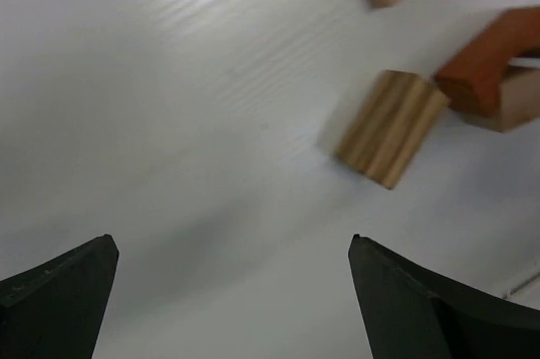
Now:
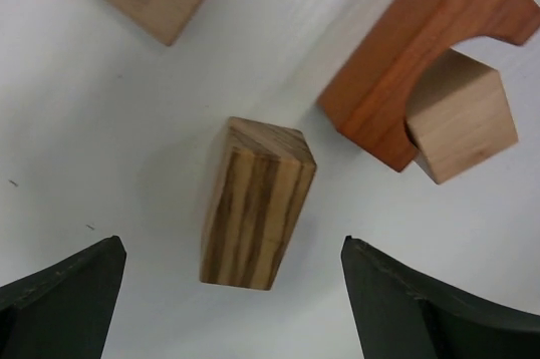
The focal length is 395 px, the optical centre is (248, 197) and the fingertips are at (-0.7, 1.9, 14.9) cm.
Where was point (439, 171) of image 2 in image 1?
[504, 124]
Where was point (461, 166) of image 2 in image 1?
[516, 123]
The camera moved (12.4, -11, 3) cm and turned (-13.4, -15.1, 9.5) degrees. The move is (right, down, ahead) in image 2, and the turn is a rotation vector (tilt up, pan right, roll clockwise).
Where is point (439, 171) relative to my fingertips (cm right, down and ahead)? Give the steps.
In image 1: (504, 124)
Lens distortion: small
With the camera's turn undone = (504, 124) rotated by (13.4, 15.1, -9.5) degrees = (697, -83)
Shift in x = 697 - 439 = 258 px
Pixels from centre = 697 - 248 = 449 px
Depth = (focal length · move right - pixels from centre · move ahead) / shift = (395 · 12.4 - 449 · 3) / 258 = (4898 - 1347) / 258 = 3551 / 258 = 13.8 cm
Right of the camera = (x - centre x) · depth / focal length = (439 - 248) · 13.8 / 395 = 6.7 cm
Down from the camera = (y - centre y) · depth / focal length = (171 - 197) · 13.8 / 395 = -0.9 cm
Offset = (right, down, depth) - fingertips = (6.7, -0.9, 13.8) - (-0.7, 1.9, 14.9) = (7.4, -2.8, -1.1) cm
If I closed now, would that point be between the fingertips? no
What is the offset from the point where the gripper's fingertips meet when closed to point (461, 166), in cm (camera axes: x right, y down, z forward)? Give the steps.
In image 1: (516, 123)
Lens distortion: small
With the camera's turn undone = (516, 123) rotated by (13.4, 15.1, -9.5) degrees = (718, -90)
Shift in x = 718 - 461 = 257 px
Pixels from centre = 718 - 248 = 470 px
Depth = (focal length · move right - pixels from centre · move ahead) / shift = (395 · 12.4 - 470 · 3) / 257 = (4898 - 1410) / 257 = 3488 / 257 = 13.6 cm
Right of the camera = (x - centre x) · depth / focal length = (461 - 248) · 13.6 / 395 = 7.3 cm
Down from the camera = (y - centre y) · depth / focal length = (166 - 197) · 13.6 / 395 = -1.1 cm
Offset = (right, down, depth) - fingertips = (7.3, -1.1, 13.6) - (-0.7, 1.9, 14.9) = (8.0, -3.0, -1.3) cm
If I closed now, would that point be between the fingertips? no
